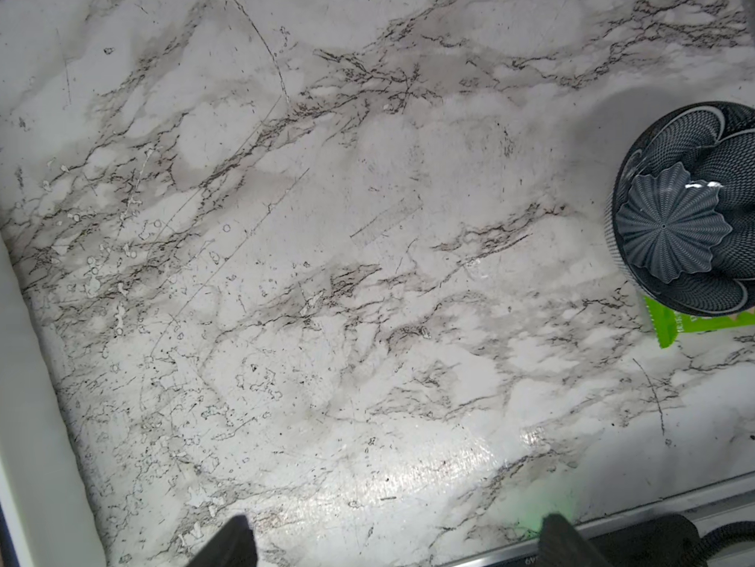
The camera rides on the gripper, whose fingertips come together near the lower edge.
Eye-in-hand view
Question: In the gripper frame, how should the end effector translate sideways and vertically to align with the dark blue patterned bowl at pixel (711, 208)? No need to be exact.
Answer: 8 in to the right; 1 in up

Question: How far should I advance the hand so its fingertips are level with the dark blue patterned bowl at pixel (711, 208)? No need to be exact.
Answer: 8 in

